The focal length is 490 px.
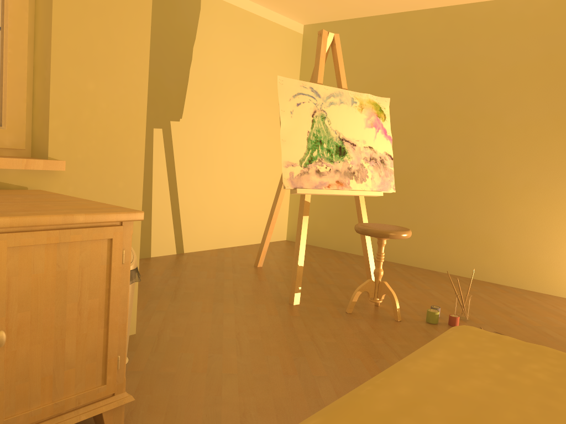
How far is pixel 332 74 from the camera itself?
204 inches

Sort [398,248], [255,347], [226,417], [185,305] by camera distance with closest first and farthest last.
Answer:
[226,417] < [255,347] < [185,305] < [398,248]

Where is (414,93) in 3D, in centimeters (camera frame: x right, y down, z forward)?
(124, -112, 462)

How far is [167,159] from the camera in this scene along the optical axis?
4171mm

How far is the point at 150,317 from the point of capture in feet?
8.81

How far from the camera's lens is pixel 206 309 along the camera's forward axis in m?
2.89

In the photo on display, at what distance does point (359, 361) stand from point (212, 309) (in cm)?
99

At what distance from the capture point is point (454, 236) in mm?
4434

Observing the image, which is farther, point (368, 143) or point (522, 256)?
point (522, 256)

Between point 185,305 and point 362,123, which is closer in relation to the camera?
point 185,305

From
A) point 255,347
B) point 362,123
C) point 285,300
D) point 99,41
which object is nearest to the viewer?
point 99,41

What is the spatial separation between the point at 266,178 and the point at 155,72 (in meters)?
1.69

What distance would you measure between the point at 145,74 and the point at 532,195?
324 centimetres

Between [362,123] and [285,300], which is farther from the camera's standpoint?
[362,123]

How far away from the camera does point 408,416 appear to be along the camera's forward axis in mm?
977

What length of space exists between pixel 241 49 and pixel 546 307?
11.2 ft

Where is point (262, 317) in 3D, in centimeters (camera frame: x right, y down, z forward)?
(-12, 61, 284)

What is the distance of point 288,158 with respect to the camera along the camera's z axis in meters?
3.09

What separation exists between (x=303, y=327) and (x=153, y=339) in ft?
2.68

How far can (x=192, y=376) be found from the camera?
201 cm

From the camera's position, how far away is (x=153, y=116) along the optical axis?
158 inches

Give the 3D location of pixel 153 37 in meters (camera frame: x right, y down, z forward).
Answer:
(-1.03, -1.39, 3.91)

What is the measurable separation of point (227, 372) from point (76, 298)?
871 millimetres
